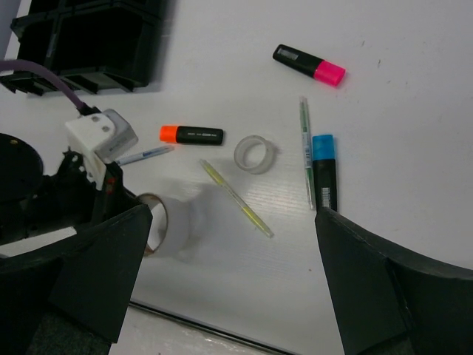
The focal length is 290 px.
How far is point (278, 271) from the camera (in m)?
0.368
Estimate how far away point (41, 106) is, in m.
0.609
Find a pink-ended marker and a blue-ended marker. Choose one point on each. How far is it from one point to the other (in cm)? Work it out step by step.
Pink-ended marker: at (311, 66), depth ≈ 38.3 cm
Blue-ended marker: at (163, 149), depth ≈ 46.4 cm
Offset across the image ≈ 24.1 cm
Depth offset = 46.4 - 38.3 = 8.1 cm
Distance = sqrt(offset across the image^2 + depth offset^2) = sqrt(24.1^2 + 8.1^2) = 25.4 cm
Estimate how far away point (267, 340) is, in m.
0.359
